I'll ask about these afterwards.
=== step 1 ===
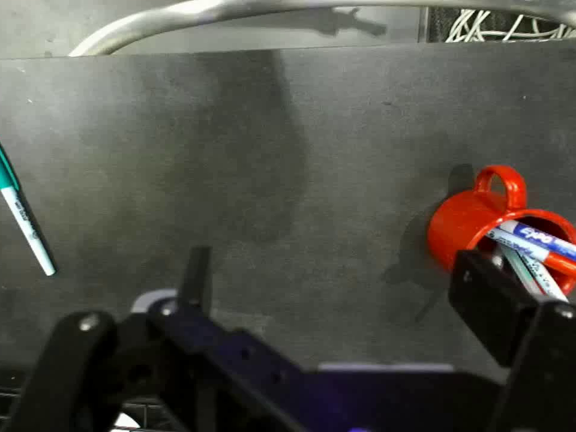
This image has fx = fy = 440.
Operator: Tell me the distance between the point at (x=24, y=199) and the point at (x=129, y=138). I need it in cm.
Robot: 11.3 cm
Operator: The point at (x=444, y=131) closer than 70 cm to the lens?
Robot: yep
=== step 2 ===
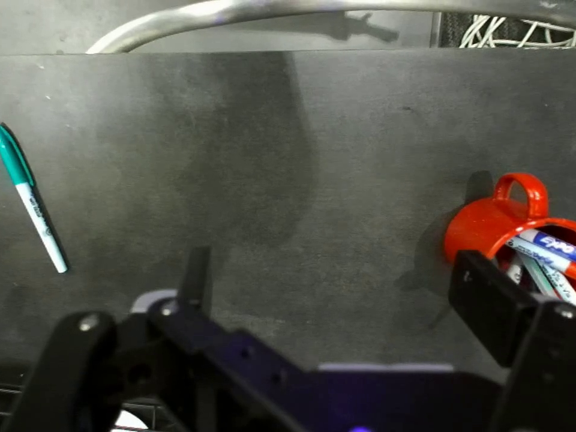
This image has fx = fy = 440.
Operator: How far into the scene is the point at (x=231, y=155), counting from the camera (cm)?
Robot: 37.5 cm
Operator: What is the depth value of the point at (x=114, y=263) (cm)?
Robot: 39.9 cm
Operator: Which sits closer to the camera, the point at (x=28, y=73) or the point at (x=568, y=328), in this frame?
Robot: the point at (x=568, y=328)
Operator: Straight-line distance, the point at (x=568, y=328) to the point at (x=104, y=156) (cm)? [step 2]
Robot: 35.0 cm
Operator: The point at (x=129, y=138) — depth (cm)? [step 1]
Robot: 36.6 cm
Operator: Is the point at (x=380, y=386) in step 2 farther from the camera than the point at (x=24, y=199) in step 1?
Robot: nope
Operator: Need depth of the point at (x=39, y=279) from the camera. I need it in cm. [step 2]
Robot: 40.0 cm
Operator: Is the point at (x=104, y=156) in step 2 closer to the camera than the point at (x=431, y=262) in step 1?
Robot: yep
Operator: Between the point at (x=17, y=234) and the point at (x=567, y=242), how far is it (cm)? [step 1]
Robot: 45.4 cm
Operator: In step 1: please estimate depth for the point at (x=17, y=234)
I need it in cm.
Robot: 38.5 cm
